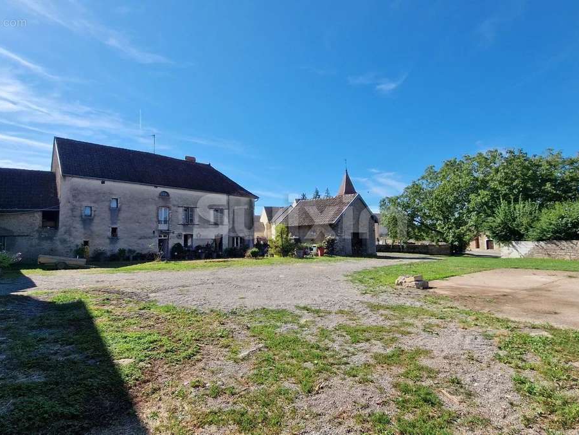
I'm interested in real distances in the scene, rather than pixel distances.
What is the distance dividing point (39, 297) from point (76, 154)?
20717 mm

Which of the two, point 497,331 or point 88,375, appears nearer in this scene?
point 88,375

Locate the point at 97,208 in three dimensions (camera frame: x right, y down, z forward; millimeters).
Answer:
(-13754, -613, 22804)

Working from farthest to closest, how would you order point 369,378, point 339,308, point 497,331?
point 339,308
point 497,331
point 369,378

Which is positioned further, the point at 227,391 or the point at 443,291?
the point at 443,291

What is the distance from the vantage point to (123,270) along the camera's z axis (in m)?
14.6

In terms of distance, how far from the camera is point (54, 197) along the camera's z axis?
72.0 ft

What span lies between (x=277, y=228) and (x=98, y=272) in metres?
13.7

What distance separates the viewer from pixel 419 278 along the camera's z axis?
9062 millimetres

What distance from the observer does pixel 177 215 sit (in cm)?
2667

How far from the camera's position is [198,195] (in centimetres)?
2825

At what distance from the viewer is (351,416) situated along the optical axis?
2494 millimetres

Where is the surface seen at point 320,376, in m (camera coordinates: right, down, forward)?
(0.32, 1.64, 3.18)

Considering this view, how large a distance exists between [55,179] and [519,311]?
28441 mm

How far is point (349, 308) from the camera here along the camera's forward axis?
6.22 m

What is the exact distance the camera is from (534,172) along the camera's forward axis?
2761 cm

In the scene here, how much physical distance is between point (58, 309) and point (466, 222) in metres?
33.0

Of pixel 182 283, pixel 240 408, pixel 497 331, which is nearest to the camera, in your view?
pixel 240 408

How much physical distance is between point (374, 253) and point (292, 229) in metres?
8.44

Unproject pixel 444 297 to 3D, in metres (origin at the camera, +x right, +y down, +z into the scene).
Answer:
(3.77, 1.95, 7.39)

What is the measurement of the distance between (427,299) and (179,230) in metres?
23.1

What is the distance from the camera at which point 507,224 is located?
838 inches

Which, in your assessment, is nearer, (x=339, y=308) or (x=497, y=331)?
(x=497, y=331)
